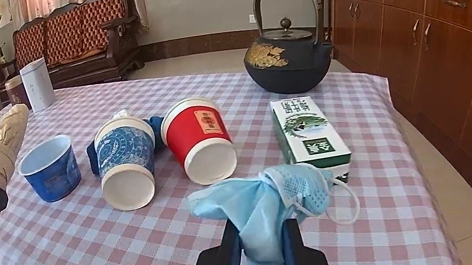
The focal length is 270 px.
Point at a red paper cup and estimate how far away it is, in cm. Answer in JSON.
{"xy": [193, 129], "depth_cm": 25.8}
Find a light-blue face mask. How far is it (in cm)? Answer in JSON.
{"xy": [259, 203], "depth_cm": 11.3}
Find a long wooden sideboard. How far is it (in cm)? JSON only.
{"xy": [467, 59], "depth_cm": 74.4}
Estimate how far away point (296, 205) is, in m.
0.117
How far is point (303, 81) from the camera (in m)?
0.414
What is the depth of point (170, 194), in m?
0.266
